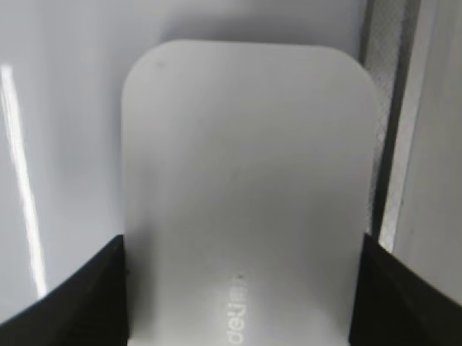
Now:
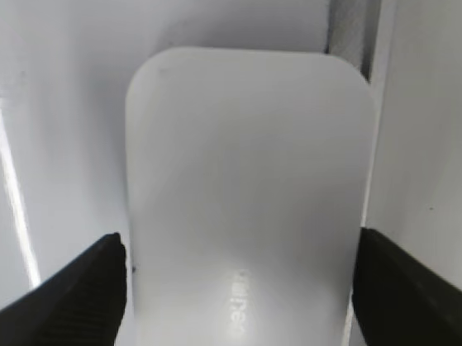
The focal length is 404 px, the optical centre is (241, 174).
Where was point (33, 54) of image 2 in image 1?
out of view
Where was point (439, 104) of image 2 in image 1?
out of view
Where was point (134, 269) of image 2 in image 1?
moved
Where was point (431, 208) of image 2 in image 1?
out of view
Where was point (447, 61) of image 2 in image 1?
out of view
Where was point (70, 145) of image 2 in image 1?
out of view
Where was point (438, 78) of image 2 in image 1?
out of view
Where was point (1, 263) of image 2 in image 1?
out of view
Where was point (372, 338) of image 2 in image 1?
on the gripper
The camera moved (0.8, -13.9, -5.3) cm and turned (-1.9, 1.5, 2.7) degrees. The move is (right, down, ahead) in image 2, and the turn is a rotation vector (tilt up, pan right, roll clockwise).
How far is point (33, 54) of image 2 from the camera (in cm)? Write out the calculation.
In image 1: out of view, so can't triangulate
Depth by eye ≈ 13.5 cm
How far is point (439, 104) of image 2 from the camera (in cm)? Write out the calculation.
In image 1: out of view, so can't triangulate
Depth by eye ≈ 13.7 cm
